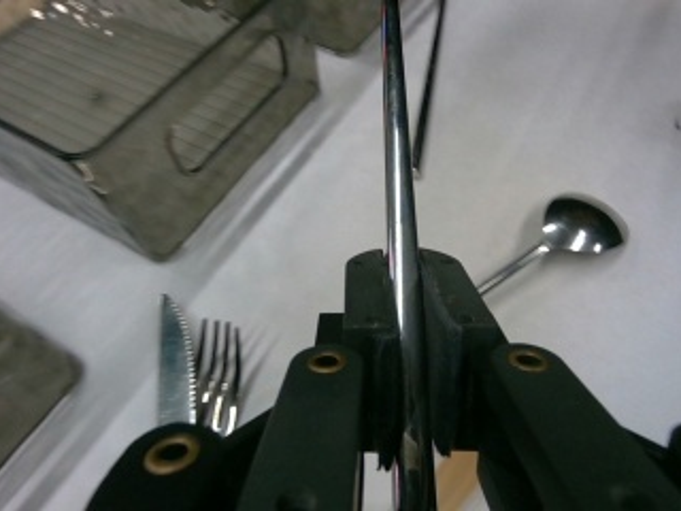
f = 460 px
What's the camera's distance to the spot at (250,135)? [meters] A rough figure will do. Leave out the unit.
0.25
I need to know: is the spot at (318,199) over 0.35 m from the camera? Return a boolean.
False
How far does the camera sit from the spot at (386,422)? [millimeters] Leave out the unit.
75
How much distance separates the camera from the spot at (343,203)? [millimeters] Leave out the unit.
245
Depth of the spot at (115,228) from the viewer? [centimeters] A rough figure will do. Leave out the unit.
22
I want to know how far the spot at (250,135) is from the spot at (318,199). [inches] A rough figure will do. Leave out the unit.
2
